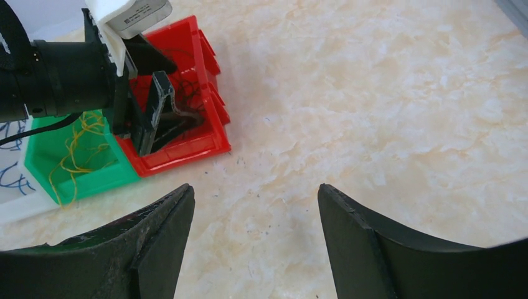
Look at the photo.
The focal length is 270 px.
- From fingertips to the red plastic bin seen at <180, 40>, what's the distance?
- Around 298 millimeters, I'd say.
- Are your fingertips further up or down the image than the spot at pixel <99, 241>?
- The fingertips are further up in the image.
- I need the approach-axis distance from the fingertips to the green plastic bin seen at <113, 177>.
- Something like 109 millimeters.
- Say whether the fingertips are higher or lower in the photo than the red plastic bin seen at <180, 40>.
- The fingertips are lower in the photo.
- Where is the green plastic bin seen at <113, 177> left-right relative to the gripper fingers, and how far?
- Probably 182 millimeters to the left.
